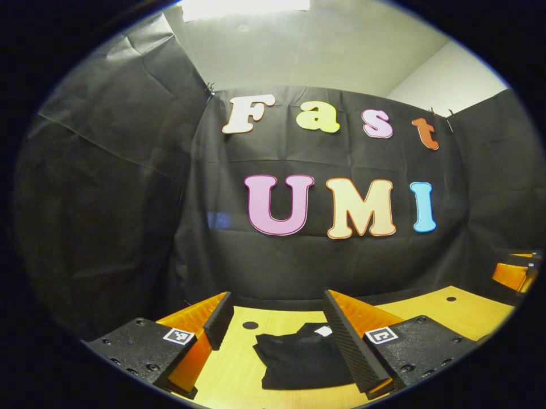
(1) How far off is point <270, 101> from whoever took this picture?
Solution: 88.7 cm
(2) Guess how far point <406, 282> is from the lens.
Solution: 62.7 cm
(3) Depth to point <278, 196>, please.
Solution: 78.4 cm
